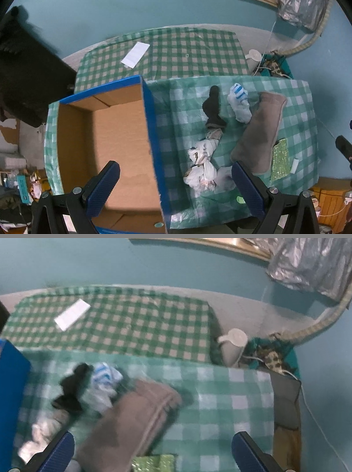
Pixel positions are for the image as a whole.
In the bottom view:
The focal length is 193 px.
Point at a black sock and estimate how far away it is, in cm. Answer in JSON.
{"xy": [72, 390], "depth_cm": 34.5}
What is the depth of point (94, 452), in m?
0.297
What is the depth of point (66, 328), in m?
0.854
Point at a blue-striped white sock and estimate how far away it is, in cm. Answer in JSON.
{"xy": [105, 384], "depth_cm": 33.1}
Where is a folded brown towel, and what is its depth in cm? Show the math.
Position in the image: (130, 427)
Edge pixels: (105, 413), (150, 446)
Span in pixels = √((150 - 105)² + (446 - 413)²) = 56 px
Real span ≈ 9.3 cm
Distance = focal length × real span / span in pixels = 193 × 9.3 / 56 = 32.1 cm
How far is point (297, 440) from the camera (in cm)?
89.3
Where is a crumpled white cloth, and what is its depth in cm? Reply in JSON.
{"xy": [37, 439], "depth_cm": 30.2}
